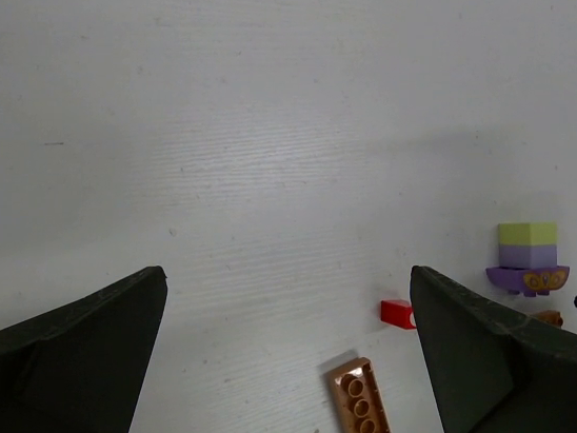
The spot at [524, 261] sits 0.329 metres from the camera.
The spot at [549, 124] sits 0.382 metres from the camera.
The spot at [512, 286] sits 0.329 metres from the camera.
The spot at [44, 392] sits 0.082 metres from the camera.
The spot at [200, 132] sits 0.268 metres from the camera.
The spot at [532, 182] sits 0.372 metres from the camera.
